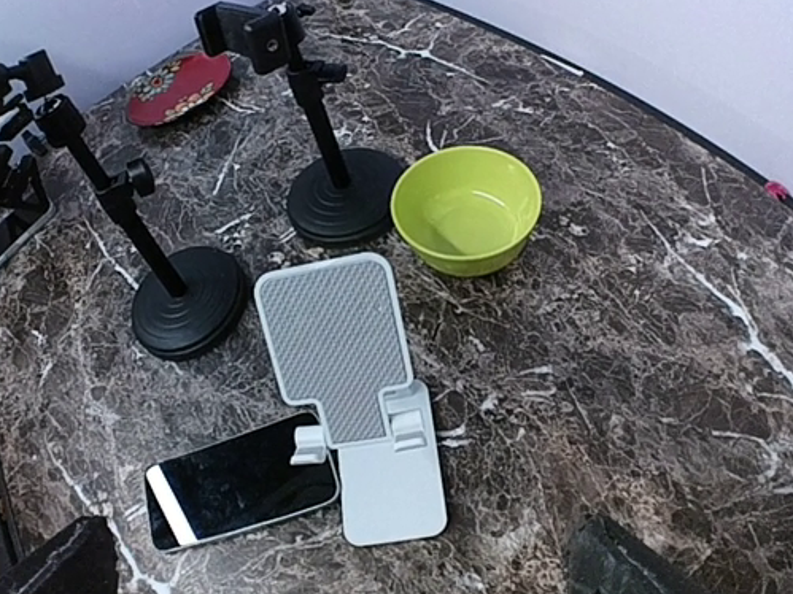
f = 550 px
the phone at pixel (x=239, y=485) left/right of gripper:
left
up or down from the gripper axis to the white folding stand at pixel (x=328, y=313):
down
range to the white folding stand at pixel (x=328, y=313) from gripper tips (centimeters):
16.3
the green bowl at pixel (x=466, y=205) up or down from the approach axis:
down
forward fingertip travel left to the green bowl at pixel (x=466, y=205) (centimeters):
36.1
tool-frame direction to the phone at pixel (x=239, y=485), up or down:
down
